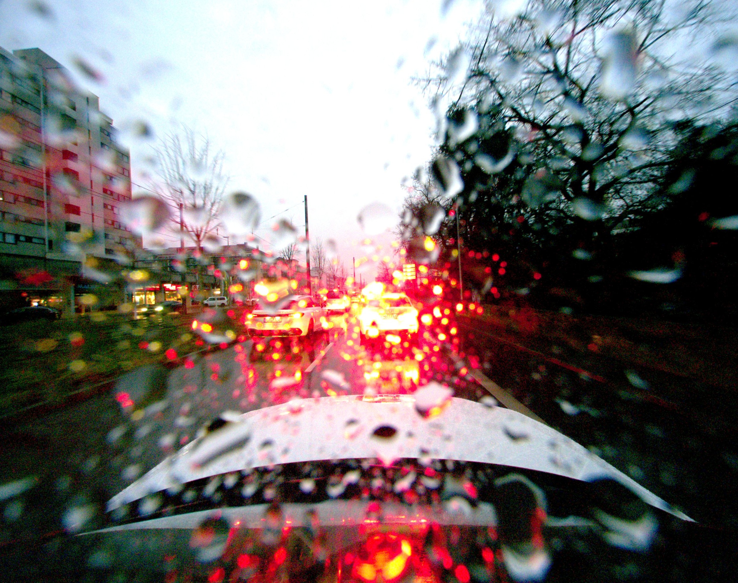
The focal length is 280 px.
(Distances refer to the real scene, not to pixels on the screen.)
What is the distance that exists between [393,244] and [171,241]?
33402 millimetres

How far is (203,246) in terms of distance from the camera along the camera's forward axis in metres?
9.54

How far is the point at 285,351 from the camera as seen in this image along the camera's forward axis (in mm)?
7689

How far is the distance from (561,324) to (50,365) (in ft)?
38.4

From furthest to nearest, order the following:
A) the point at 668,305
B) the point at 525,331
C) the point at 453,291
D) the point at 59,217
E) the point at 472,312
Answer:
the point at 59,217 > the point at 453,291 > the point at 472,312 > the point at 525,331 > the point at 668,305

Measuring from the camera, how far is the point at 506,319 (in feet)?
32.5

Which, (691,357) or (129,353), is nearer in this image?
(691,357)

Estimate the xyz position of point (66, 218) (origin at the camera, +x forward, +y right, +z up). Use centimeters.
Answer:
(4263, -4747, 1086)

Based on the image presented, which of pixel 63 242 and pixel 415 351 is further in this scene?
pixel 63 242

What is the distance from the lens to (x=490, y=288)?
535 inches

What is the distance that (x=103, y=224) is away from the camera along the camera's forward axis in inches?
1994

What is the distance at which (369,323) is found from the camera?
25.9ft

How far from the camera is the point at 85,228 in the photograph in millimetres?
45045

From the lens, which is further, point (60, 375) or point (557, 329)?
point (557, 329)

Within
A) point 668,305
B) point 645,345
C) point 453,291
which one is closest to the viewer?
point 645,345

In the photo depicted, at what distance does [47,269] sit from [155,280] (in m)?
10.2

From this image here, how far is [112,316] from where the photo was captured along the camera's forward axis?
1341 inches

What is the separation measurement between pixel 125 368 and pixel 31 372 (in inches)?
73.4

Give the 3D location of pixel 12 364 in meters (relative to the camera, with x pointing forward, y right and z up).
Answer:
(6.11, -8.01, -1.63)

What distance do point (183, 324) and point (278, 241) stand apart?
7.66 m

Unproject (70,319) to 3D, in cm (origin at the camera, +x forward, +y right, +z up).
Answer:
(3078, -3390, -323)

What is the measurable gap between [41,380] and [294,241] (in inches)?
592

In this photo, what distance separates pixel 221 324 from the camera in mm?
14233
